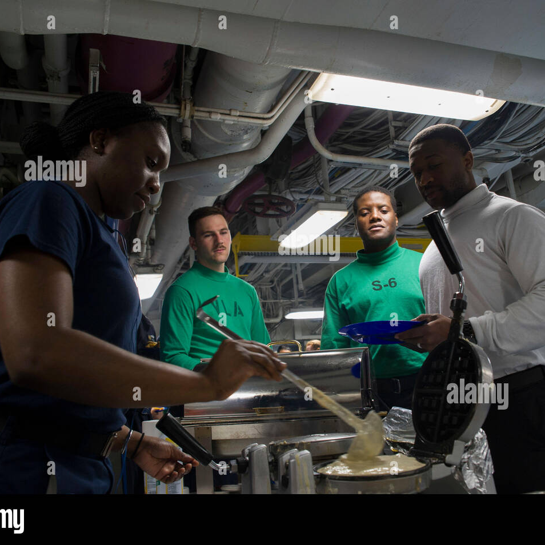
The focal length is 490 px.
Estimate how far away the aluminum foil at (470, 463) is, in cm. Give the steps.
Edges: (385, 437), (493, 467)
Physical size ~ 23.5 cm
Size in pixels = sqrt((493 - 385)**2 + (467 - 437)**2) = 112 px
Depth = focal length * physical size / size in pixels = 490 * 23.5 / 112 = 102.8 cm
